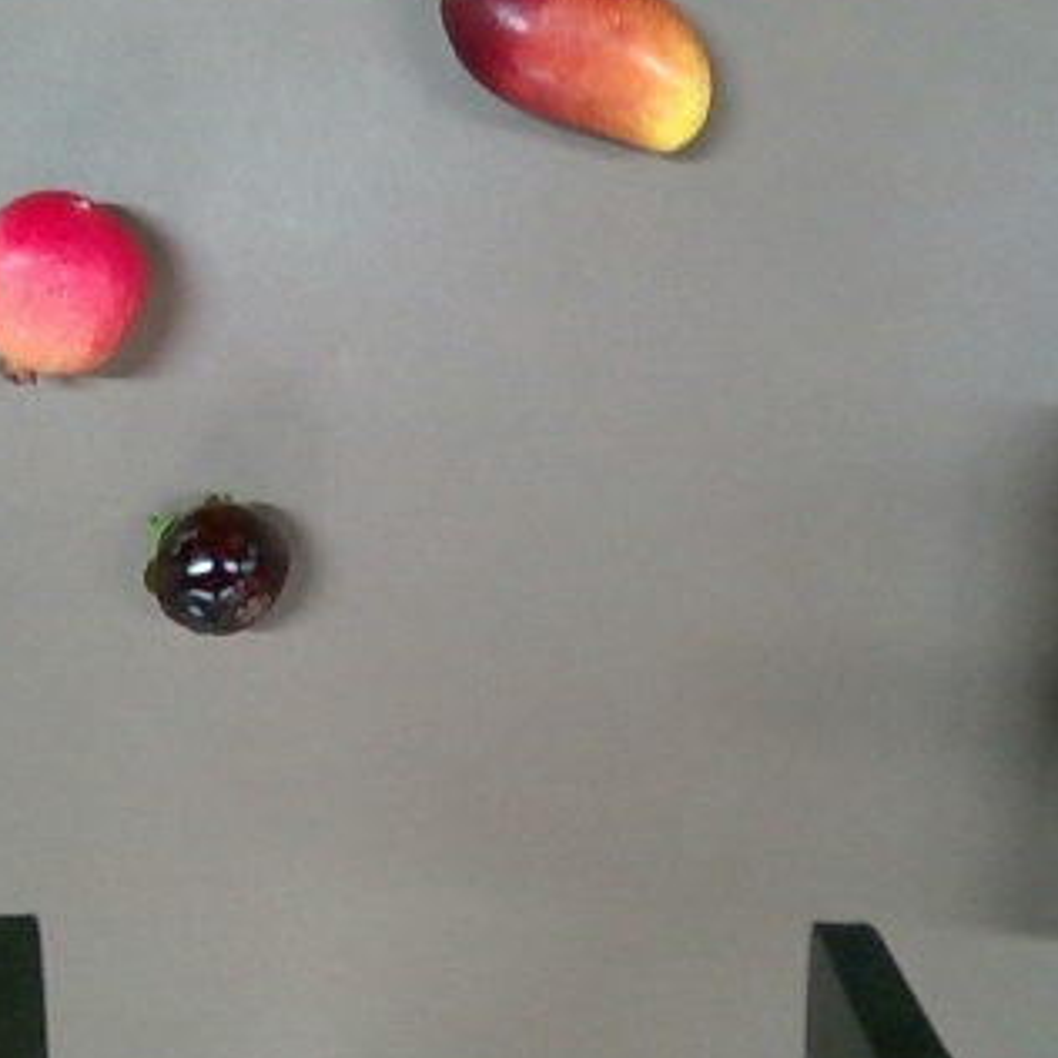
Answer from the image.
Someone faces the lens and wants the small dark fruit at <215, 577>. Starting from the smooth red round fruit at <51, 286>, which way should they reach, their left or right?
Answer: left
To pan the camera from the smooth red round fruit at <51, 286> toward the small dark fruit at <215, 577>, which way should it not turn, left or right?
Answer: left
